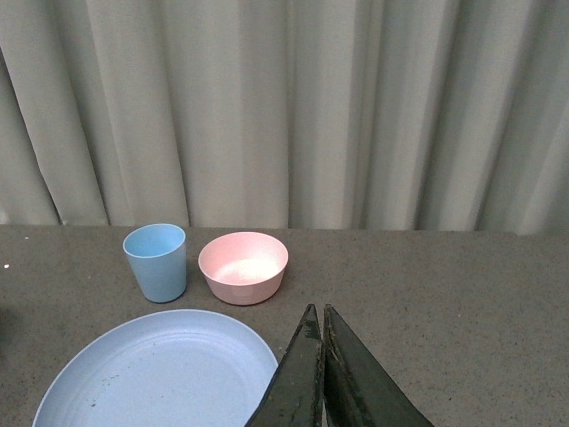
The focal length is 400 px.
<question>I'm checking: point x=309, y=314 further than 19 centimetres from the camera?</question>
<answer>No.</answer>
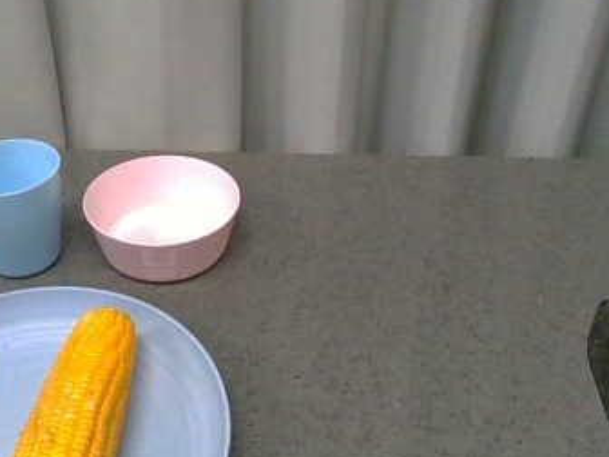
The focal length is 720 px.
<question>I'm checking: point x=98, y=220 further than 100 centimetres from the camera?</question>
<answer>No.</answer>
